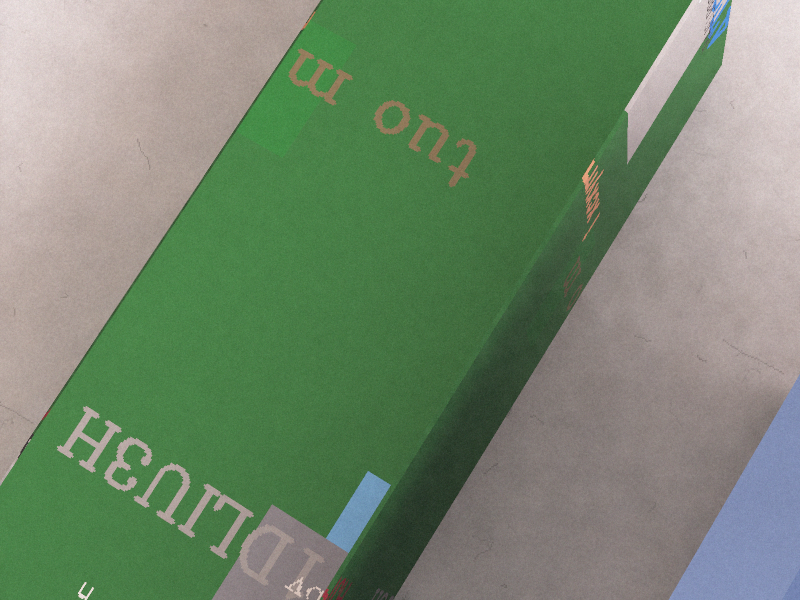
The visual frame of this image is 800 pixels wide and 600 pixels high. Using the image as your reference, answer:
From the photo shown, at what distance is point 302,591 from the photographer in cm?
28.2

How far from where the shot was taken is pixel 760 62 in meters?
0.369

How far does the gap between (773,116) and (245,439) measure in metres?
0.155

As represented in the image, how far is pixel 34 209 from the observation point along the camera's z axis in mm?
385

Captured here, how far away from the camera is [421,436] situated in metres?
0.286

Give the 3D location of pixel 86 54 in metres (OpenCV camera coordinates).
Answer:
(-0.080, -0.063, 0.394)

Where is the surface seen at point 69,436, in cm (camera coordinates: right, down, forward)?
(-6.3, 2.6, 29.5)

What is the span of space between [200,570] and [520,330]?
81mm

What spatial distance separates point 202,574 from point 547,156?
0.335ft

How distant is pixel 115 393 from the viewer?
11.66 inches

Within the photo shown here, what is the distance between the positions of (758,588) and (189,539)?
111 millimetres

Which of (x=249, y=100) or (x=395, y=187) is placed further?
(x=249, y=100)

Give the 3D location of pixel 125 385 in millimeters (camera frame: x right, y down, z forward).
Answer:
(-53, 16, 296)

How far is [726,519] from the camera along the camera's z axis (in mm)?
225

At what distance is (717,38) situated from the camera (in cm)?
34.4

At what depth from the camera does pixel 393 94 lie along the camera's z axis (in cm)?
30.4

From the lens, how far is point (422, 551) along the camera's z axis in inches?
13.72

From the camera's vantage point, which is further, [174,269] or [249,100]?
[249,100]

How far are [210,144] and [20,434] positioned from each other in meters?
0.084

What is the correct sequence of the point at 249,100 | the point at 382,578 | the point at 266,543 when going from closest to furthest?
the point at 266,543
the point at 382,578
the point at 249,100

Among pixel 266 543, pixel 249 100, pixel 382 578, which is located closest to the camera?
pixel 266 543

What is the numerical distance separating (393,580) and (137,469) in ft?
0.231
